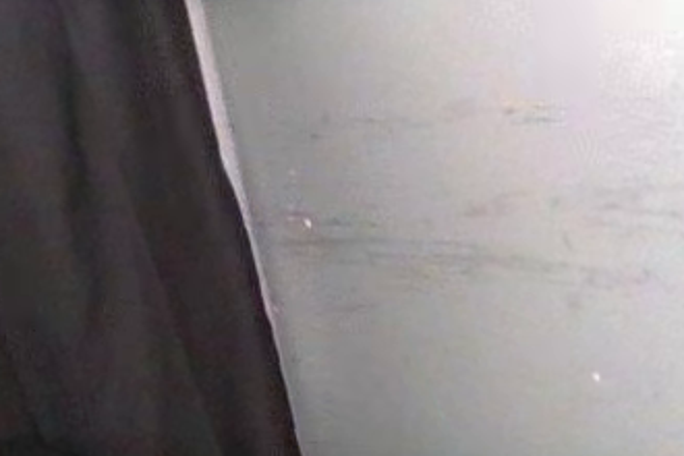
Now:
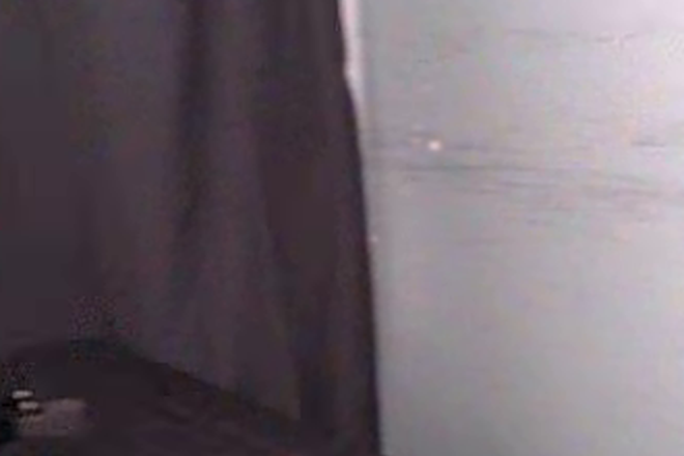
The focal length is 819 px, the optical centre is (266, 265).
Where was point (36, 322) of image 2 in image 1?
out of view
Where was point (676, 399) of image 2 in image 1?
[542, 439]
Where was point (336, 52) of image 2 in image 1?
[209, 145]
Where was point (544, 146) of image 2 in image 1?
[396, 219]
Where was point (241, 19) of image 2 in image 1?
[115, 128]
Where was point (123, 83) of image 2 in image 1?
[12, 204]
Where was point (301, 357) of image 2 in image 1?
[220, 425]
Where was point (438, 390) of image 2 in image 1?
[349, 442]
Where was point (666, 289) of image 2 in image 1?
[516, 342]
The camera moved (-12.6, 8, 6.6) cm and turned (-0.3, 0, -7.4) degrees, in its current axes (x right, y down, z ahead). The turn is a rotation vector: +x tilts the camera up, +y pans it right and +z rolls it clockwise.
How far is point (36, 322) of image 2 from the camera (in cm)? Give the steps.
In image 1: out of view, so can't triangulate
Depth ≈ 89.0 cm
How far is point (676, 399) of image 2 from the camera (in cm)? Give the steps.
In image 1: (542, 439)
Lens distortion: small
Without the rotation = (542, 439) rotated by (0.3, 0, 7.4) degrees = (517, 469)
Parallax in x = 517 - 676 = -159 px
Pixels from centre = 517 - 266 = 251 px
Depth = (focal length × move right - pixels from centre × move ahead) / parallax = (819 × (-12.6) - 251 × 6.6) / (-159) = (-10319.4 - 1656.6) / (-159) = -11976 / (-159) = 75.3 cm
